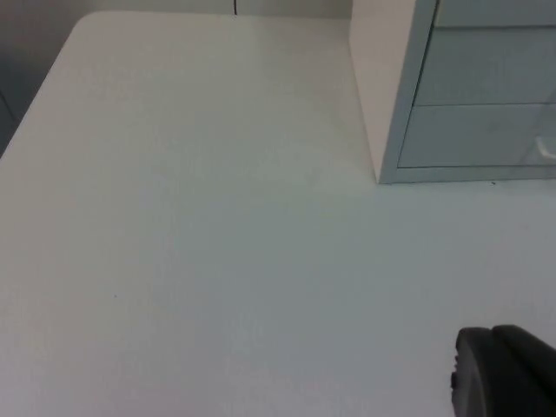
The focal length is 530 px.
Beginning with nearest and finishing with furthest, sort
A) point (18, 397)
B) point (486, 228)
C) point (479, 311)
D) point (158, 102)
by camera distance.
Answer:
point (18, 397) < point (479, 311) < point (486, 228) < point (158, 102)

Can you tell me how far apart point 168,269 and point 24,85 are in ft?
1.81

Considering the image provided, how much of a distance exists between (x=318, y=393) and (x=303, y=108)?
334mm

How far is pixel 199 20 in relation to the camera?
72.7 centimetres

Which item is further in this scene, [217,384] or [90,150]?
[90,150]

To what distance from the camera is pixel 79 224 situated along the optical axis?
0.49m

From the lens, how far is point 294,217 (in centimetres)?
50.3

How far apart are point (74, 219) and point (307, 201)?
0.717ft

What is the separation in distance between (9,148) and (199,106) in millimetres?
203

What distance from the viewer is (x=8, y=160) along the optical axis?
0.55m

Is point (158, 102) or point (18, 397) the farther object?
point (158, 102)

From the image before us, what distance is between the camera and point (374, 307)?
441mm

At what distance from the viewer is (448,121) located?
1.553ft

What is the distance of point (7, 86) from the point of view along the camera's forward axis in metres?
0.85

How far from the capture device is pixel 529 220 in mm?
505

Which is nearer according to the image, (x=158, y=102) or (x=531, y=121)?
(x=531, y=121)

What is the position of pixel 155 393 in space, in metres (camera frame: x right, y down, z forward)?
(-0.092, 0.128, 0.392)

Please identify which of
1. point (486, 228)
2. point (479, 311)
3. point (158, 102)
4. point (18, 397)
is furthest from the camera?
point (158, 102)

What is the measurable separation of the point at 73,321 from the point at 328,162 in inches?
11.22

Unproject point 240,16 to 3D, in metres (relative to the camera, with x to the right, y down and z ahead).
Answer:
(-0.057, -0.276, 0.736)

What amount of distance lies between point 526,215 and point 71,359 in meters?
0.42

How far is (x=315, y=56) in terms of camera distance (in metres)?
0.68

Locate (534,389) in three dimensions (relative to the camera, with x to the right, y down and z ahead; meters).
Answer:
(0.043, 0.029, 0.091)
